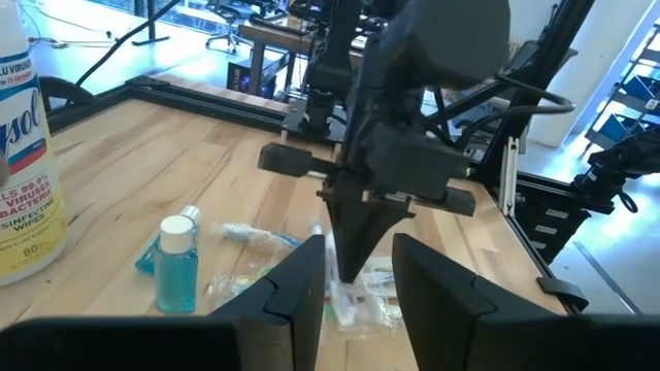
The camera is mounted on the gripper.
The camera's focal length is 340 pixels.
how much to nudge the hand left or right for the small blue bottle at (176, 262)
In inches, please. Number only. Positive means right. -5.2
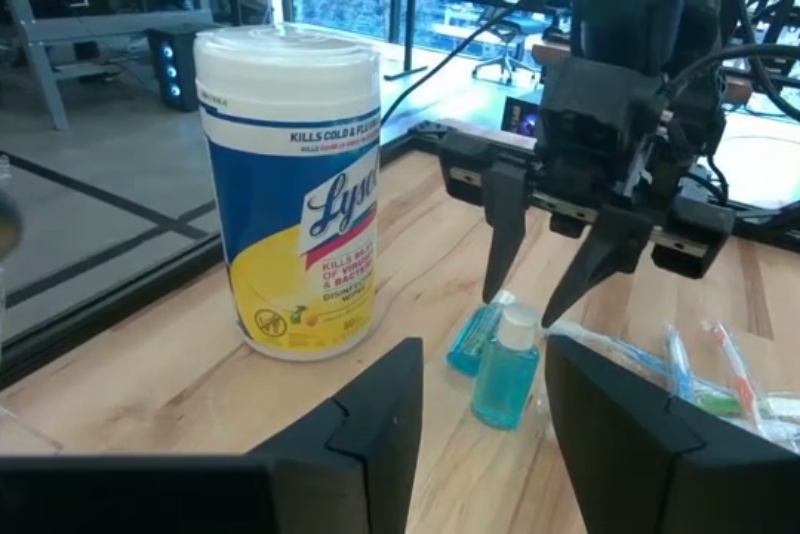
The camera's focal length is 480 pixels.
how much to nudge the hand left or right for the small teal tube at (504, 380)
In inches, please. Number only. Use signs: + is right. 1.0
